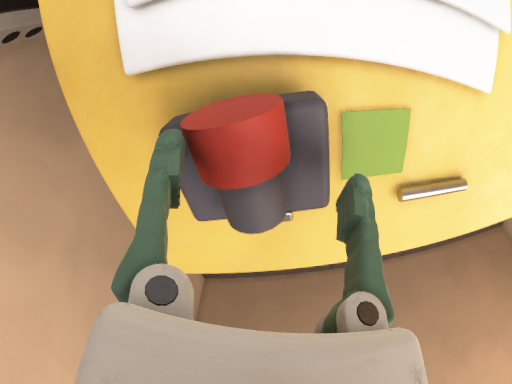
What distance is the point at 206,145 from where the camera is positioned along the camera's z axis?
118 millimetres

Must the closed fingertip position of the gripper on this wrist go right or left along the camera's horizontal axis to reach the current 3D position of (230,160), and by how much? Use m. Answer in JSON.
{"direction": "left", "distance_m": 0.021}

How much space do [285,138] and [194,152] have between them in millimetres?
57

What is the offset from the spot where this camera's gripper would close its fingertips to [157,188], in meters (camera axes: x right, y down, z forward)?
(-0.047, 0.012, -0.049)

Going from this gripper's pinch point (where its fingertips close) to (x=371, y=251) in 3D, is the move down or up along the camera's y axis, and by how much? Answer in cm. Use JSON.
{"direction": "down", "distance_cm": 4.0}

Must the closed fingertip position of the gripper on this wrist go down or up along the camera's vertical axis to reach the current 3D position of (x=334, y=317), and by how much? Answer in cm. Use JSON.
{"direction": "down", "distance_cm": 5.6}

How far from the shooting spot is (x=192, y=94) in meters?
0.192

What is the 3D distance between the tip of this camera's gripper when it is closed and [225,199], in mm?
40

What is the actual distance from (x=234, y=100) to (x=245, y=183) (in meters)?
0.066

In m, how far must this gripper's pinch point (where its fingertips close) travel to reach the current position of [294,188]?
0.052

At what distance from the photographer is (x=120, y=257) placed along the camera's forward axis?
876 millimetres

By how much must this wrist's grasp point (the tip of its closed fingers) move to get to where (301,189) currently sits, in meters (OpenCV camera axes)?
(0.030, 0.012, 0.045)

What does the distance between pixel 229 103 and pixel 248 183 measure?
0.061 metres

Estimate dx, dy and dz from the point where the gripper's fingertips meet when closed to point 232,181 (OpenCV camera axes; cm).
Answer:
(-2.1, 0.7, -0.4)

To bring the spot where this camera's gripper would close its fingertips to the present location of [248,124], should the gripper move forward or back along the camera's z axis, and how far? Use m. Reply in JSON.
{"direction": "back", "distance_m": 0.023}

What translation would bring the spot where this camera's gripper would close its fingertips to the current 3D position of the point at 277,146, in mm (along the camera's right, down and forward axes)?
(6, -13, -6)

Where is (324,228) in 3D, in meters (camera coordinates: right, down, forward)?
(0.093, 0.050, 0.292)

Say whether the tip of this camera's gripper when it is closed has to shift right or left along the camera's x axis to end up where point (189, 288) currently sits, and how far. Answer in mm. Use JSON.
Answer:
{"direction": "left", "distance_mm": 25}

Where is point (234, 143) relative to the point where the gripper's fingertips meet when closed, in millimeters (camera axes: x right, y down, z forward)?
(-18, -12, -19)

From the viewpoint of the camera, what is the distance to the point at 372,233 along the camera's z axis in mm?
96
